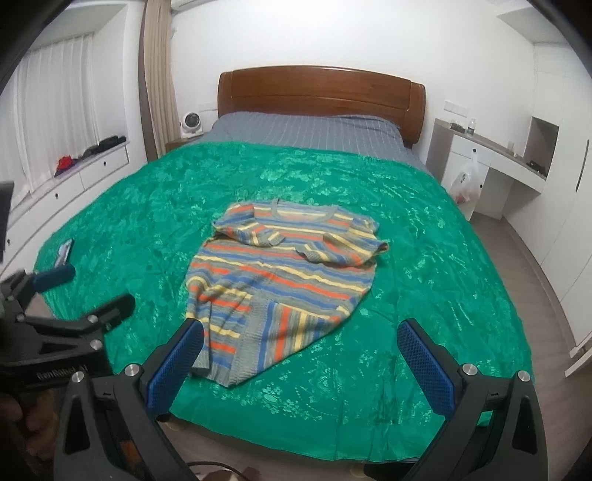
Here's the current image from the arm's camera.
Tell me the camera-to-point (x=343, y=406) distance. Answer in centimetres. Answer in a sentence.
The distance between the lens and point (x=343, y=406) is 25.3 cm.
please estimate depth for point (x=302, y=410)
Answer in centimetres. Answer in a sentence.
The camera sees point (x=302, y=410) at a depth of 25.2 cm.
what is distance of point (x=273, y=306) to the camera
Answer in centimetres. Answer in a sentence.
Relative to the camera, point (x=273, y=306) sits at a depth of 33.3 cm.
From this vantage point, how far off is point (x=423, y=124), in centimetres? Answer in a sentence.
Along the camera's viewing axis, point (x=423, y=124) is 151.9 cm out.
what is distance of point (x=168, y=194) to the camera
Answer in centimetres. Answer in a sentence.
Point (x=168, y=194) appears at a camera distance of 67.6 cm.
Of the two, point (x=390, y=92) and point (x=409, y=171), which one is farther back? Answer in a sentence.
As for point (x=390, y=92) and point (x=409, y=171), the farther away is point (x=390, y=92).
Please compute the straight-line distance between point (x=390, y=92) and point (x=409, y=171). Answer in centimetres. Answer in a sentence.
A string stretched from point (x=390, y=92) to point (x=409, y=171) would measure 100.3 cm.
